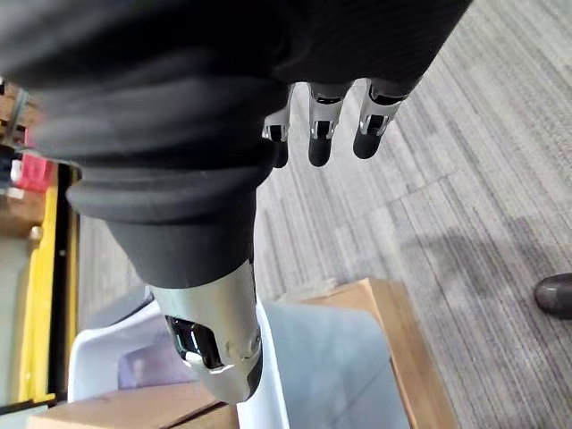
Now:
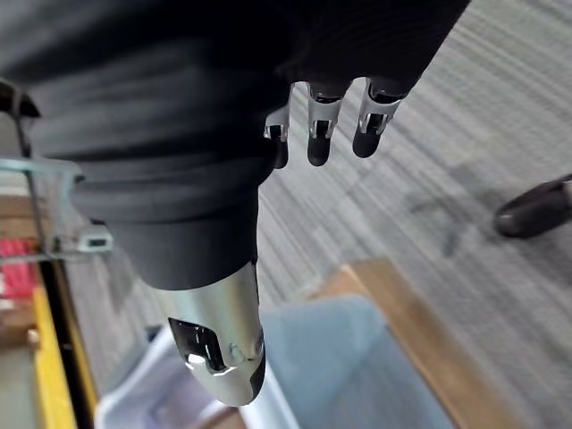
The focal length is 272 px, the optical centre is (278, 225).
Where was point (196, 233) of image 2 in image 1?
on the gripper
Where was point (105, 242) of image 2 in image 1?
hidden
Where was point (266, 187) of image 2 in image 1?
[303, 168]
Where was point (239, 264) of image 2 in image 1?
on the gripper
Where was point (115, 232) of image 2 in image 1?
on the gripper
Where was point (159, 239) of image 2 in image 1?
on the gripper
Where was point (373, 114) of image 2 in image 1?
on the gripper
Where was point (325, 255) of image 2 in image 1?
[341, 257]
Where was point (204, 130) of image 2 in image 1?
on the gripper
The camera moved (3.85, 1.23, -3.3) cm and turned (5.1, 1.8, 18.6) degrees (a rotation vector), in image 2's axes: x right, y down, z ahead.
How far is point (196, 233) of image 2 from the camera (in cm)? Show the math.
Same point in image 1: it moves with the camera, so can't triangulate
Depth by eye: about 6.2 cm
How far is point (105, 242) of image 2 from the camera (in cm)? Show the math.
Same point in image 1: hidden, so can't triangulate
Depth by eye: about 133.8 cm
